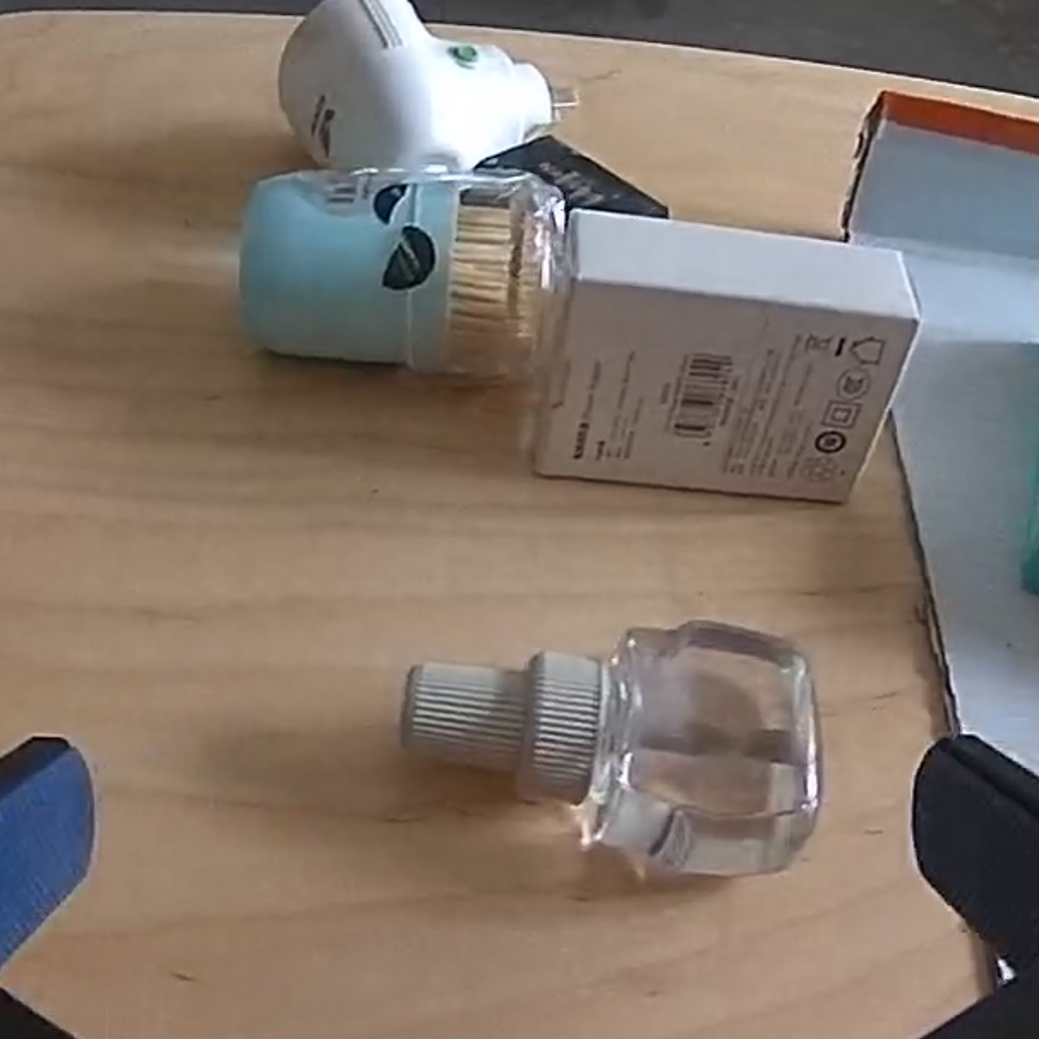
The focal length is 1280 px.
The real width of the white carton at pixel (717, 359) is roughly 0.071 m.
